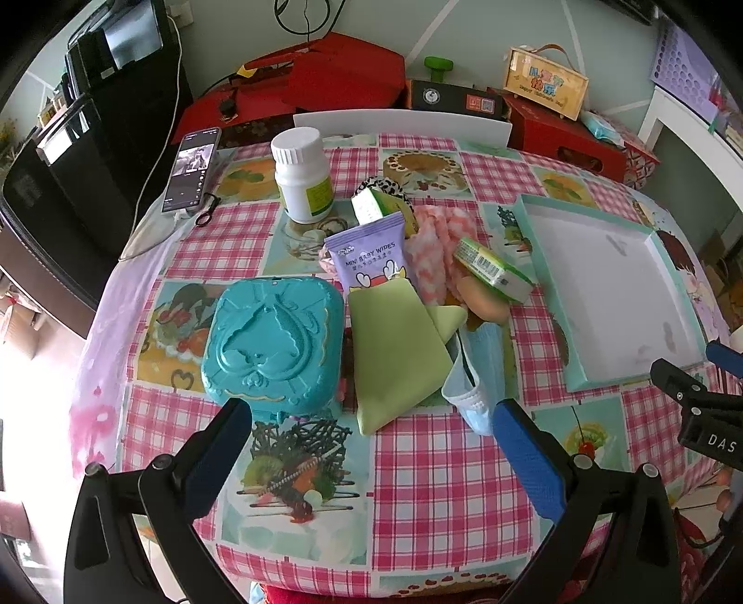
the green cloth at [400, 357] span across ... 6.0 cm.
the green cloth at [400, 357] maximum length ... 9.0 cm.
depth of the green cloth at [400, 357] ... 18.4 cm.
